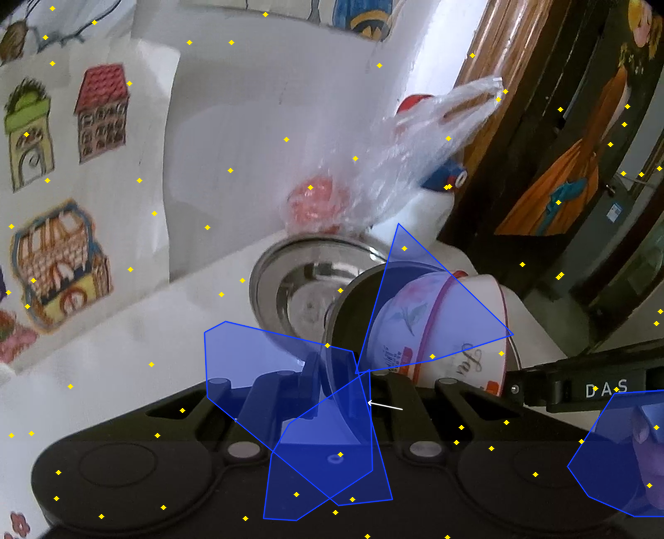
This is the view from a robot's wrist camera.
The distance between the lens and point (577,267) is 138.4 centimeters.
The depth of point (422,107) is 23.3 centimeters.
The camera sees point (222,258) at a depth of 31.7 centimeters.
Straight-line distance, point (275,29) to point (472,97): 17.9 centimeters.
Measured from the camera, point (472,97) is 22.1 centimeters away.
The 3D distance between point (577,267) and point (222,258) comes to 185.8 centimeters.
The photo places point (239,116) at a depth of 22.5 centimeters.
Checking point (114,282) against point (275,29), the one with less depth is point (275,29).
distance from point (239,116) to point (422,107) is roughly 15.8 centimeters
